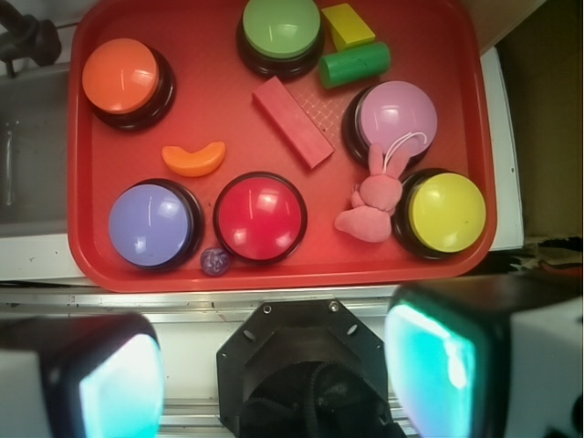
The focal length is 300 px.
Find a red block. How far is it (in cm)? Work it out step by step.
Position in the image: (292, 121)
Endpoints: (262, 85), (323, 160)
Size in pixels = sqrt((323 - 262)^2 + (160 - 85)^2) = 97 px
Real size ≈ 9.0 cm
Distance from the camera = focal length * real size / size in pixels = 300 * 9.0 / 97 = 27.8 cm
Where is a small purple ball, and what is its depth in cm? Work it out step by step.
Position in the image: (214, 261)
Endpoints: (201, 262), (230, 262)
Size in pixels = 230 - 201 = 29 px
Real size ≈ 2.7 cm
Distance from the camera = focal length * real size / size in pixels = 300 * 2.7 / 29 = 27.9 cm
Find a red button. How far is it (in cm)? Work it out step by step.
Position in the image: (261, 215)
Endpoints: (217, 203), (305, 231)
Size in pixels = sqrt((305 - 217)^2 + (231 - 203)^2) = 92 px
Real size ≈ 8.2 cm
Distance from the camera = focal length * real size / size in pixels = 300 * 8.2 / 92 = 26.7 cm
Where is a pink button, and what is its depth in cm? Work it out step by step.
Position in the image: (395, 118)
Endpoints: (356, 113), (437, 122)
Size in pixels = sqrt((437 - 356)^2 + (122 - 113)^2) = 81 px
Real size ≈ 7.3 cm
Distance from the camera = focal length * real size / size in pixels = 300 * 7.3 / 81 = 27.0 cm
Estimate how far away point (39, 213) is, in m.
0.29
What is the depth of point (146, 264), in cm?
26.1
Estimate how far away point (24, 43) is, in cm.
27.0
